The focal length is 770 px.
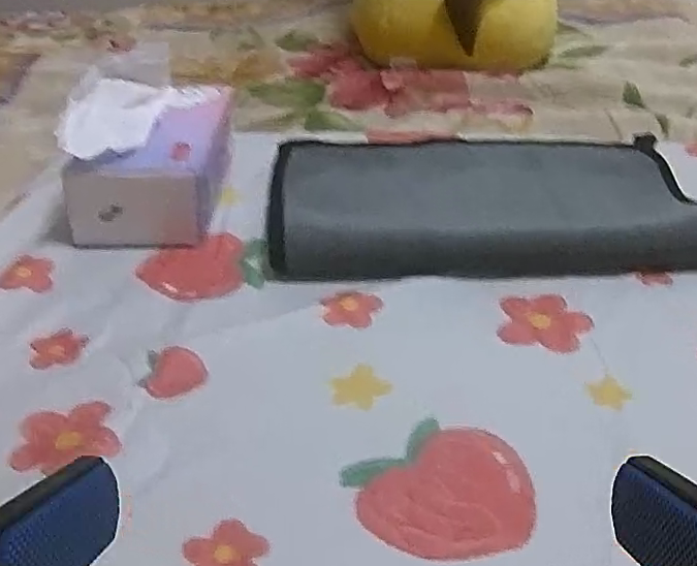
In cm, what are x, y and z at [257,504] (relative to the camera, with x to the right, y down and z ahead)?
(-3.9, 9.4, 31.8)

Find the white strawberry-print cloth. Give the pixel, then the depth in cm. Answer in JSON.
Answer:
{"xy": [468, 378], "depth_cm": 38.6}

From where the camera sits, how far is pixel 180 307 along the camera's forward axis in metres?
0.437

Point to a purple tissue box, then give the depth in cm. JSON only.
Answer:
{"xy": [148, 171], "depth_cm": 46.8}

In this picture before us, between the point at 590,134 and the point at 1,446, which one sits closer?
the point at 1,446

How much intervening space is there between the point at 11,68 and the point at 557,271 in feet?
2.256

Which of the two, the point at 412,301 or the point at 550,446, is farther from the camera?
the point at 412,301

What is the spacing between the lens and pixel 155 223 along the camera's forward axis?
0.486 metres

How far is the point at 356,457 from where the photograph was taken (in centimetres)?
34.2

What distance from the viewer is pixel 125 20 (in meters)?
1.029

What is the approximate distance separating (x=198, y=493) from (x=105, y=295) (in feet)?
0.563

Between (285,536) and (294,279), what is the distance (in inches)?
7.55

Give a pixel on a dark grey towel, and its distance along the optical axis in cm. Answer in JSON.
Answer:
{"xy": [494, 210], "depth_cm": 50.4}

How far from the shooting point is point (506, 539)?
30.0 cm

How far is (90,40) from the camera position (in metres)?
0.938

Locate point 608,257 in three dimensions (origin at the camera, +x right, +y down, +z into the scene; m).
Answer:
(0.164, -0.016, 0.467)

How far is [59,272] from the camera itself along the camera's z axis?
46.8cm

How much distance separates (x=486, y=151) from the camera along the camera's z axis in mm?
604

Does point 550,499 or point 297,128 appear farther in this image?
point 297,128

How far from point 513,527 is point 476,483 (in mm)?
29
